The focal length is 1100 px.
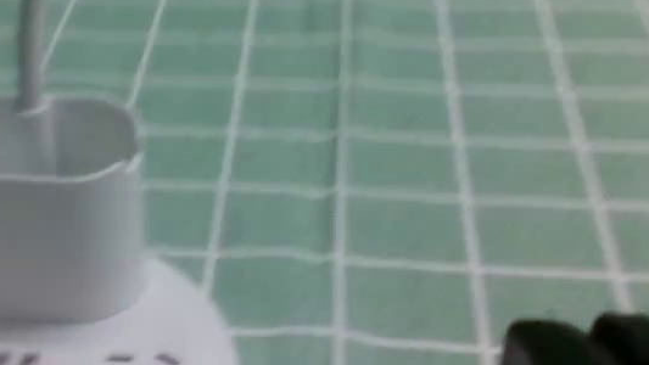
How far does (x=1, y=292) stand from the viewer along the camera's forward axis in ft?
1.102

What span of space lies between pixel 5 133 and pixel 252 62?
8.17 inches

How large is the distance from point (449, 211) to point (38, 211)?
184mm

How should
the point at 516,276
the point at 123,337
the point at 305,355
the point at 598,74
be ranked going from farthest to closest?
1. the point at 598,74
2. the point at 516,276
3. the point at 305,355
4. the point at 123,337

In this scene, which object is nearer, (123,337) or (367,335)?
(123,337)

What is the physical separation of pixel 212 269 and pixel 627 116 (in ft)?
0.676

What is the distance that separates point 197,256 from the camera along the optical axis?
0.418m

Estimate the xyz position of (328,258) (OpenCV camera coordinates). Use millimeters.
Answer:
(1, 29, 421)

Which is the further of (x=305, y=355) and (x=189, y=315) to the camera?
(x=305, y=355)

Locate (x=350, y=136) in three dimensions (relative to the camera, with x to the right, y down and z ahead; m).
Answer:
(0.011, -0.020, 0.483)

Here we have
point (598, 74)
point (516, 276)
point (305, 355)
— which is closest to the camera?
point (305, 355)

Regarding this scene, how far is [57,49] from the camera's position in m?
0.531

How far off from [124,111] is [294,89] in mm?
184

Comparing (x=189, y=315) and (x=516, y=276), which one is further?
(x=516, y=276)

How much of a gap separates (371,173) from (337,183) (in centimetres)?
1.6

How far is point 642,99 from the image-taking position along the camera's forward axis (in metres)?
0.517

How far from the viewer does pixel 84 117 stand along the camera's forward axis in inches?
13.39

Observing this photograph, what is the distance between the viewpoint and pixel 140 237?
0.343 metres

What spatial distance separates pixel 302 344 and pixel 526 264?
9.4 centimetres

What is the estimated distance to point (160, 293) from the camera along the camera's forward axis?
35.5 centimetres

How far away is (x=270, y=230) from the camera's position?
1.419ft

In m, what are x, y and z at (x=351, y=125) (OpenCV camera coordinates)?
(0.012, -0.025, 0.489)

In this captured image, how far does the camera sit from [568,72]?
53.2 centimetres
